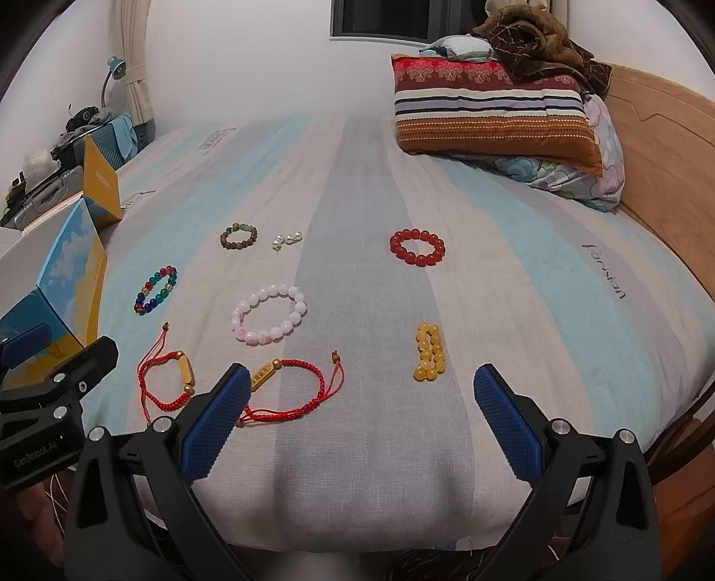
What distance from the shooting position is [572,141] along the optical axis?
1.648 feet

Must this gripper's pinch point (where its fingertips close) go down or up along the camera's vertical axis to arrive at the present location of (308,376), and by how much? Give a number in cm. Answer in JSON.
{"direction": "down", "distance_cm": 3.2}

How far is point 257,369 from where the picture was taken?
213mm

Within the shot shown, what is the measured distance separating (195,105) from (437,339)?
1484 millimetres

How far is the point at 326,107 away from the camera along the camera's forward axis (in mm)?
1036

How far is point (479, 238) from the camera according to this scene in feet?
1.27

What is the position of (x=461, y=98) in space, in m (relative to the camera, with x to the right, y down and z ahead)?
(0.294, -0.586, 0.648)

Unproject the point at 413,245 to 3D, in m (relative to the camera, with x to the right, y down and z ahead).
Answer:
(0.065, -0.062, 0.365)

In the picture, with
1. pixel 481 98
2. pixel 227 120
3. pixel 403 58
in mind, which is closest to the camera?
pixel 481 98

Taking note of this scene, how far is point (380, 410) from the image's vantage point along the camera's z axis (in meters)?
0.20

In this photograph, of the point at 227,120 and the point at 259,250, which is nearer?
the point at 259,250

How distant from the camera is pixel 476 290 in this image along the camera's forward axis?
30.0cm

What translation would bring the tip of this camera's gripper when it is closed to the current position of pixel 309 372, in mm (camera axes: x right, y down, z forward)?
(-47, 30, 86)

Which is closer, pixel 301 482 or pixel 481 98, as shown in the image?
pixel 301 482

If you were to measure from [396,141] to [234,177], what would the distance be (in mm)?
562

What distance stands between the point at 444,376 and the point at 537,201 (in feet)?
1.91

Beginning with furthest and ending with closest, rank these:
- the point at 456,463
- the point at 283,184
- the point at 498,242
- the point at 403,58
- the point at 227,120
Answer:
the point at 227,120
the point at 403,58
the point at 283,184
the point at 498,242
the point at 456,463

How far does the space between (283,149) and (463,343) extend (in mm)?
784

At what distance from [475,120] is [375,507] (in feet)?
2.85

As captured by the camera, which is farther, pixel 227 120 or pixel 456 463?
pixel 227 120

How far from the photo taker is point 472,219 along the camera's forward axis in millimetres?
437

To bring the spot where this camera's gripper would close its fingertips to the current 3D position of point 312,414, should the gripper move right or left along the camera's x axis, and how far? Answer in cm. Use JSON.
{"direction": "left", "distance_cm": 4.0}

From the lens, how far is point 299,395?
19.9 centimetres

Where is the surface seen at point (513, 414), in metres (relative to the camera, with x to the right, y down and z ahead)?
(0.049, 0.041, 0.075)

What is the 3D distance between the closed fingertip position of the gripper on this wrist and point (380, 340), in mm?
117

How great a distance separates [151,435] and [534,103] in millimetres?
943

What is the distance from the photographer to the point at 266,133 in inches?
34.94
